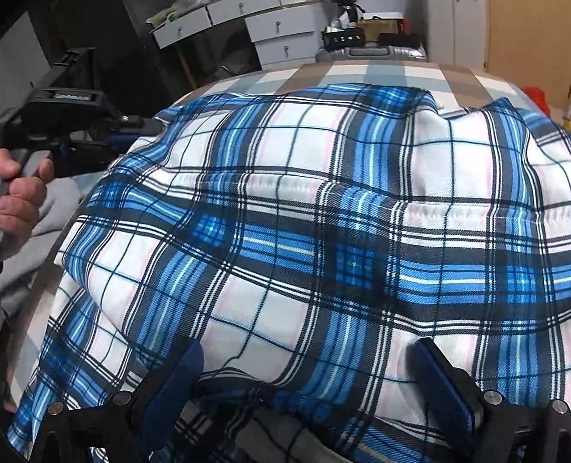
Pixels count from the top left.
> closest to cam between the point at 470,88 and the point at 118,128?
the point at 118,128
> Could you estimate how far the point at 280,44 is from the camera? Use millimeters.
approx. 1120 mm
> Depth estimate for the point at 383,128, please. Use millimeters.
approx. 136 mm
> How much distance lies between the point at 383,128 and the point at 280,44, point to point? Use millimeters.
approx. 1326 mm
> Estimate the distance between the camera and the point at 145,155. Use millimeters.
approx. 184 mm
